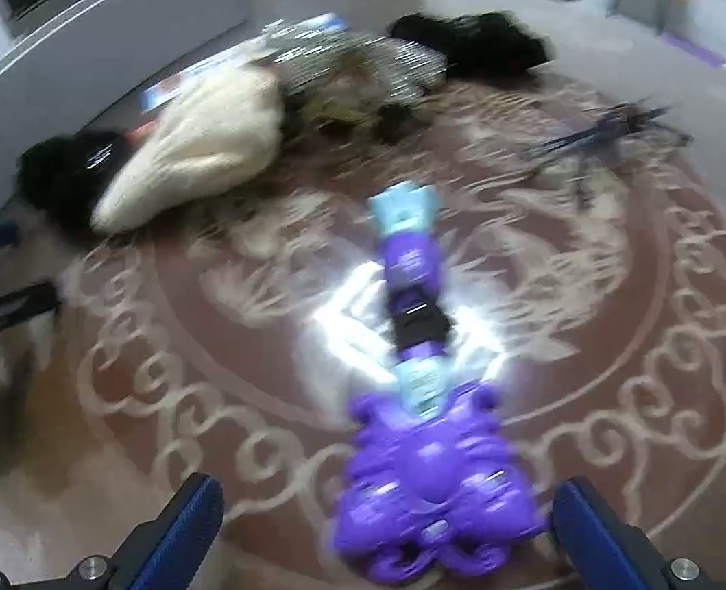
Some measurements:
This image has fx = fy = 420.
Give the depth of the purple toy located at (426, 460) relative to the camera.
Approx. 3.9 in.
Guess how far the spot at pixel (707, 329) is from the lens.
Approx. 4.9 in.
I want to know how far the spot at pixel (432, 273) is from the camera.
Approx. 5.4 in.
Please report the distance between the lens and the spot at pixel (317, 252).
Approx. 6.5 in.
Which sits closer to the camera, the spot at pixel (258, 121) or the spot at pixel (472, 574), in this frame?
The spot at pixel (472, 574).
